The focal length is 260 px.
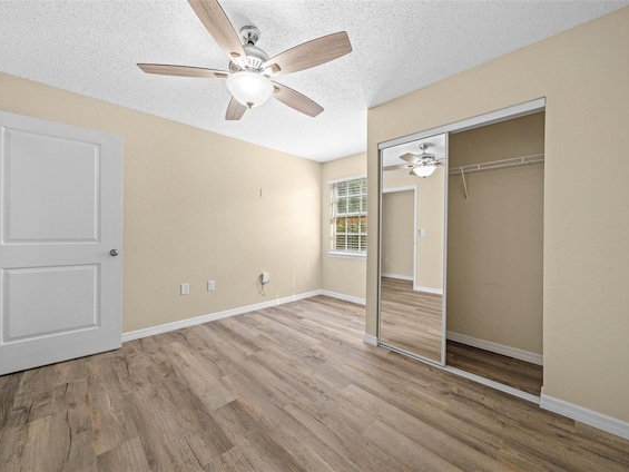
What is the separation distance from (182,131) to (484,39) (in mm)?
3099

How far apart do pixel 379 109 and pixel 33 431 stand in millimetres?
3579

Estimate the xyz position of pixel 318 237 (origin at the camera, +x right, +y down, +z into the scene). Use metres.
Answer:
(0.08, 0.03, 4.84)

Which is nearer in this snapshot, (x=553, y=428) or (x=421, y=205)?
(x=553, y=428)

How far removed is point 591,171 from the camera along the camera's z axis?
1.62m

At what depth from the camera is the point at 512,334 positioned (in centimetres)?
247

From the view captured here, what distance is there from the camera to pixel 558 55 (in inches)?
68.2

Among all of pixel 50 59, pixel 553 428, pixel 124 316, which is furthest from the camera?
pixel 124 316

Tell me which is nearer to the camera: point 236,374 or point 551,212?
point 551,212

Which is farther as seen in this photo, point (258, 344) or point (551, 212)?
point (258, 344)

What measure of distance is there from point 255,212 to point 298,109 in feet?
6.63

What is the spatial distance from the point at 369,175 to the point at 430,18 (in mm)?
1368

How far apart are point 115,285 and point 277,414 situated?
2.05m

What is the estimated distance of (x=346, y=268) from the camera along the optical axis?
4452mm

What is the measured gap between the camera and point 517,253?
2.46 metres

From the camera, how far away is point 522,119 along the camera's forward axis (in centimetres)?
240

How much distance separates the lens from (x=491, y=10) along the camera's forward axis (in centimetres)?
157

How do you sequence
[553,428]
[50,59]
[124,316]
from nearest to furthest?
[553,428] < [50,59] < [124,316]

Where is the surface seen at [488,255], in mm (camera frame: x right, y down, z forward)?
(1747, 197, 2636)

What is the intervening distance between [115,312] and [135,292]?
0.31m

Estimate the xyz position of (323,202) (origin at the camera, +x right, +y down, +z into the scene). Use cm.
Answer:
(16, -63, 485)

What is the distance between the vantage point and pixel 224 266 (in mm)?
3597

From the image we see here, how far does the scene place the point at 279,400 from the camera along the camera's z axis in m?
1.83
